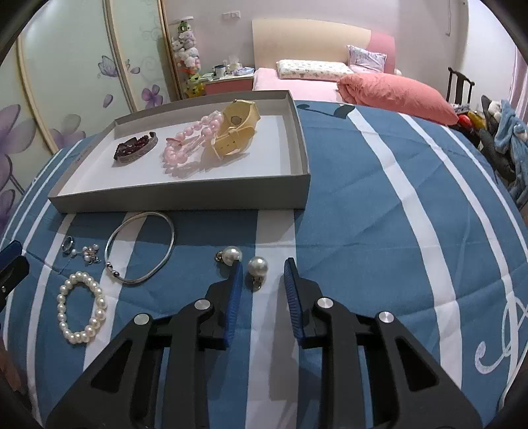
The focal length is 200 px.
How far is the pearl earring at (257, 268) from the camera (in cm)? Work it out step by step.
Physical size ≈ 1.7 cm
Endpoints: (254, 256), (262, 282)
Size in the image = √((262 - 254)² + (282 - 256)²) = 27 px
Depth = focal length · physical size / size in the image = 200 · 1.7 / 27 = 12.6 cm
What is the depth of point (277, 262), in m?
0.132
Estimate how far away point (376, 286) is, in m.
0.114
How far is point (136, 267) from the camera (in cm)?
13.2
